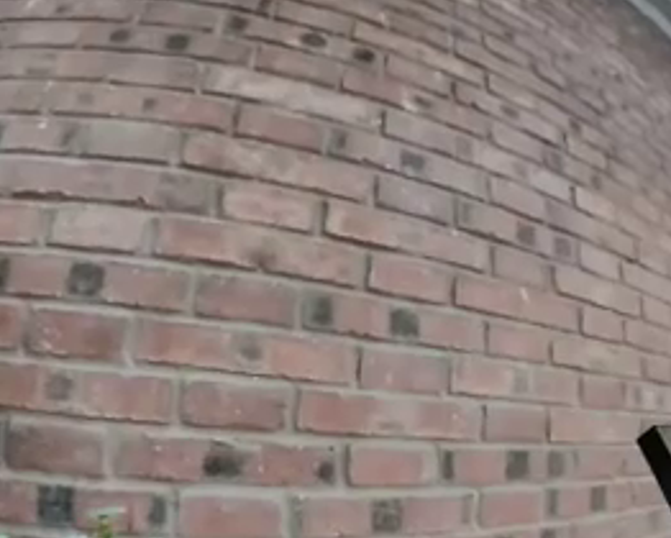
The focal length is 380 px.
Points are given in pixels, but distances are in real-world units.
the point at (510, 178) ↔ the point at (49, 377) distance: 0.662 metres
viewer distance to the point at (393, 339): 0.450 metres
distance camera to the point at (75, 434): 0.336 metres
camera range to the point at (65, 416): 0.340 metres
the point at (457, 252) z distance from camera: 0.515 metres
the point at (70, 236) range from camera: 0.404 metres
